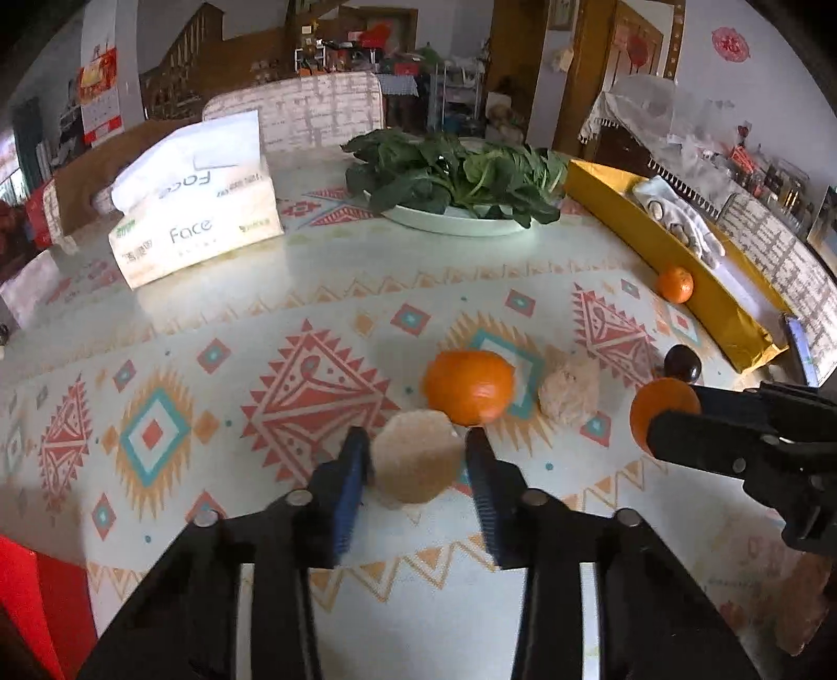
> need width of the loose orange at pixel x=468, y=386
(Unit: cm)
3.7 cm
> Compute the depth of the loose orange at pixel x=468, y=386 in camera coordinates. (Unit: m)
0.115 m
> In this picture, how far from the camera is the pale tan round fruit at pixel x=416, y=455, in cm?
10.8 cm
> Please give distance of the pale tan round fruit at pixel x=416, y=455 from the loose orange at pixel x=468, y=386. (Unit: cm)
3.1 cm
